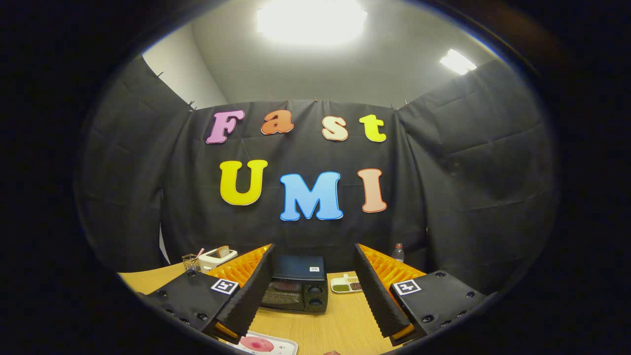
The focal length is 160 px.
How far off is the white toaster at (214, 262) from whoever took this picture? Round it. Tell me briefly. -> In this image, the depth of the white toaster at (214, 262) is roughly 44 cm.
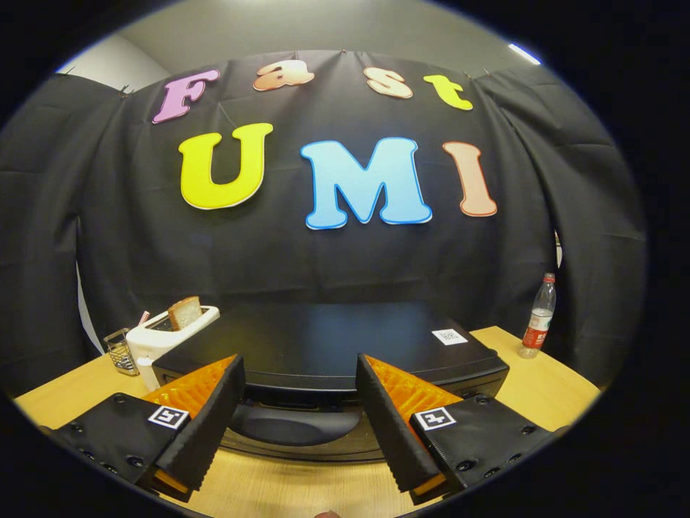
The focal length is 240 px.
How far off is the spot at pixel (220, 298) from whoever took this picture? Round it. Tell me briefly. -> In this image, the depth of the spot at pixel (220, 298) is roughly 60 cm.
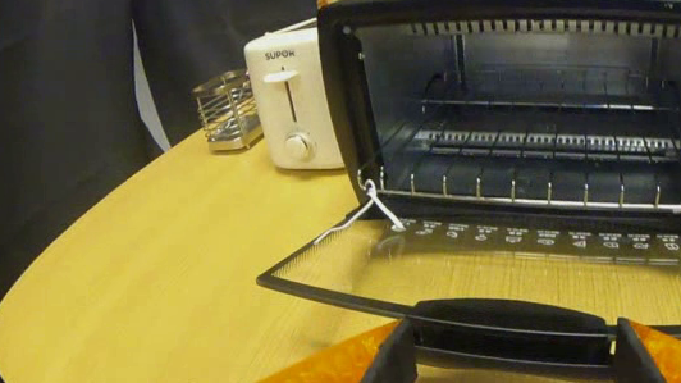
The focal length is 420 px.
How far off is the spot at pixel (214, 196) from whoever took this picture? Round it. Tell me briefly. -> In this image, the depth of the spot at pixel (214, 196) is roughly 45 cm.
